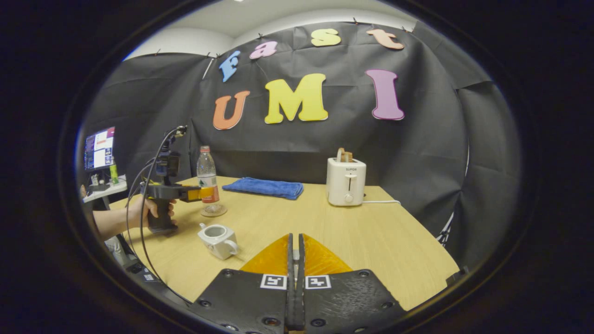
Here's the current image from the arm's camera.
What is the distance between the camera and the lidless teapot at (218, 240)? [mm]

Maybe 202 millimeters.

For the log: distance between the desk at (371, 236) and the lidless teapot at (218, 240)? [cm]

About 32.9 centimeters.

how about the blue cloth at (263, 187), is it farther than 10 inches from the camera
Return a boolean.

true

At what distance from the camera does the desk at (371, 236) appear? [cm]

Looks like 29.1 centimeters.

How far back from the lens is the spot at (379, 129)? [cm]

I'd say 56.2 centimeters.

